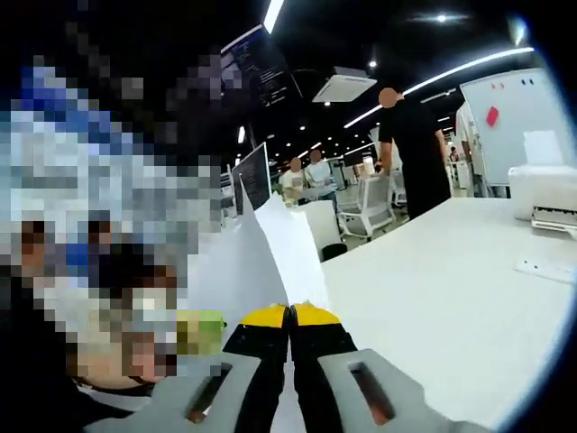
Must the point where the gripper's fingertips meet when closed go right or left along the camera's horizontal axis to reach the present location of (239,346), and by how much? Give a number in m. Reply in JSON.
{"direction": "left", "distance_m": 0.032}

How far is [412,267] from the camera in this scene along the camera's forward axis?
33.9 centimetres

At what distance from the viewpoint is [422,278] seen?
0.943 ft

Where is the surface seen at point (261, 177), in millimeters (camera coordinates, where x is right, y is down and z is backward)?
(-89, -138, -604)

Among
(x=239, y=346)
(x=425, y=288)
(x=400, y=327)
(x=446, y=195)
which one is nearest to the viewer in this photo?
(x=239, y=346)

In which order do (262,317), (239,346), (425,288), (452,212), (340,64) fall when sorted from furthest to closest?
(340,64) > (452,212) > (425,288) > (262,317) > (239,346)

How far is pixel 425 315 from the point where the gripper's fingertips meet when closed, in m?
0.220

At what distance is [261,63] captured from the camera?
1.567ft

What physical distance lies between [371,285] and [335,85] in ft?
10.094

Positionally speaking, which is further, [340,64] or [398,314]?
[340,64]

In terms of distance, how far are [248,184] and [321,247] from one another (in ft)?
4.681

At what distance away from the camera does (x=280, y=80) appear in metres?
0.500

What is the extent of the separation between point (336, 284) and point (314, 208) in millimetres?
1628

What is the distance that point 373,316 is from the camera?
0.248m

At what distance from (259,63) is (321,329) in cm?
71.9

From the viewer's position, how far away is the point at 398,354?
0.159 meters

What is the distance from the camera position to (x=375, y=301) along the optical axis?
0.282 meters

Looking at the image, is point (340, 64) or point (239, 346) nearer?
point (239, 346)

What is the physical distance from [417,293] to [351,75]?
3076mm

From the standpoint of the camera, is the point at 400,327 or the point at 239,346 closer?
the point at 239,346

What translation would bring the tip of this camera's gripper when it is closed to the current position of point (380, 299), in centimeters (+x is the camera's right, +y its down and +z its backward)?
(14.9, 8.4, -15.6)

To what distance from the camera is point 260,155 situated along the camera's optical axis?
595mm

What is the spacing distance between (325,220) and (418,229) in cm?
147.4

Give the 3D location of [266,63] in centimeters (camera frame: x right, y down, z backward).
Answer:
(-7.7, -52.5, -47.5)

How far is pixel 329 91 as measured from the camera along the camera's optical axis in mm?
2567

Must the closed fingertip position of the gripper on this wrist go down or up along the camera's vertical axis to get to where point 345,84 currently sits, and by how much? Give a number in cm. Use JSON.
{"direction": "up", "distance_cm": 220.2}

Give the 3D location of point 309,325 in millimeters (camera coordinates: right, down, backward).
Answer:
(10, 52, -83)
